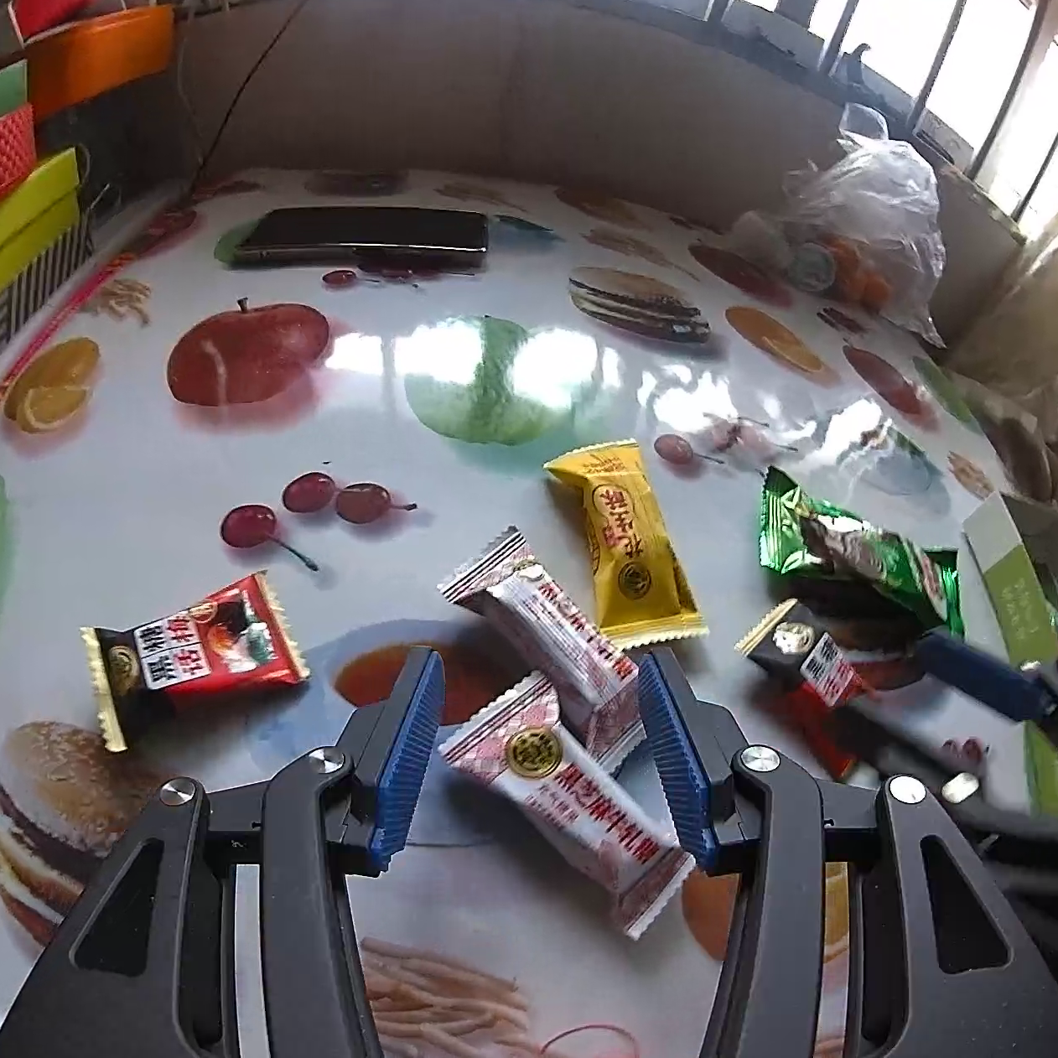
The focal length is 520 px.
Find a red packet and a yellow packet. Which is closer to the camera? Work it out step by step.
Red packet: pixel (193, 652), depth ≈ 11.6 cm
Yellow packet: pixel (624, 546), depth ≈ 16.1 cm
Depths: 11.6 < 16.1
Closer: red packet
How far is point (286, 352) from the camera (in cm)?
20.6
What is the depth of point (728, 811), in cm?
6.8
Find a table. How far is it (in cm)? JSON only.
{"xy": [121, 479], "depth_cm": 15.2}
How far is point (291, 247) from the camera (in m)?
0.251
